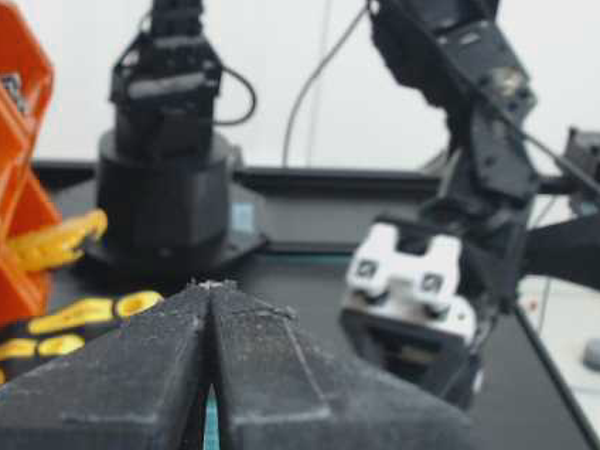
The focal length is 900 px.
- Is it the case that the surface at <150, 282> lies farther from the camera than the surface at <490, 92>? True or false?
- true
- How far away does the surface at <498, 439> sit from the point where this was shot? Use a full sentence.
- By my estimate, the surface at <498, 439> is 60.3 centimetres from the camera.
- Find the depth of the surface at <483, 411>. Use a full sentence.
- The distance from the camera to the surface at <483, 411> is 62.8 centimetres.
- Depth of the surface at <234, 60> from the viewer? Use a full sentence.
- Along the camera's viewing axis, the surface at <234, 60> is 153.4 centimetres out.
